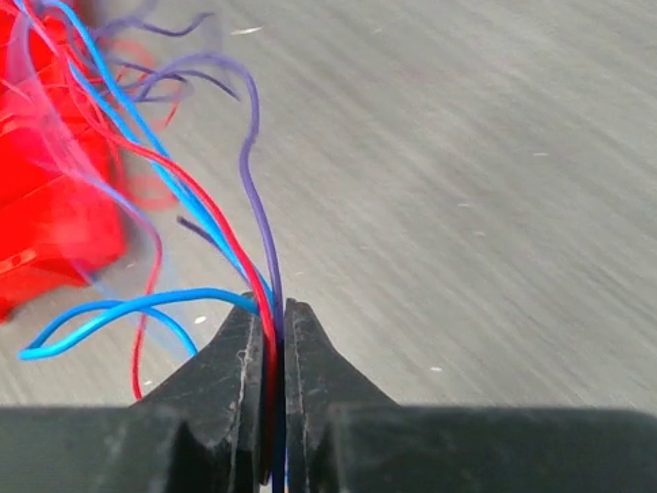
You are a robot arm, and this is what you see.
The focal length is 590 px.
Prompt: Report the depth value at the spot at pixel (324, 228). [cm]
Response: 42.1 cm

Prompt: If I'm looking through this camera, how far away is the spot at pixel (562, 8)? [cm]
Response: 40.8 cm

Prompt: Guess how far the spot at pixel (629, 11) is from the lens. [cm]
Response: 39.4 cm

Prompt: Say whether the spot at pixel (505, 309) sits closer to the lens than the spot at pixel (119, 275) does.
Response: Yes

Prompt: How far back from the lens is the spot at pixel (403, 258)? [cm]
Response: 39.9 cm

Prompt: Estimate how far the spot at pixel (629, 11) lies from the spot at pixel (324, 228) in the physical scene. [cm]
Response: 24.6 cm

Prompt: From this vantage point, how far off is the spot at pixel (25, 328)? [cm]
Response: 48.2 cm

